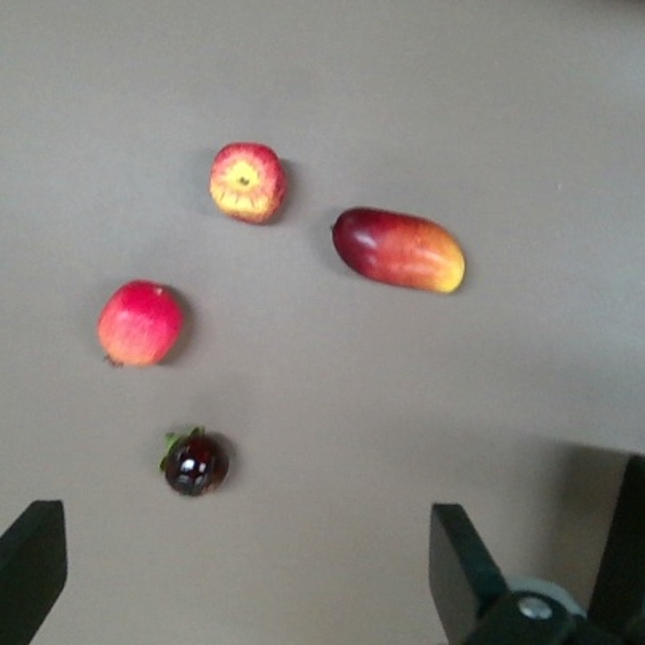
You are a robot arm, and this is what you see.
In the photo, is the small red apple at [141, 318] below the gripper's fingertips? No.
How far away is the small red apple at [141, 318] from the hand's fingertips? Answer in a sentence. Right now, the small red apple at [141, 318] is 409 millimetres from the gripper tips.
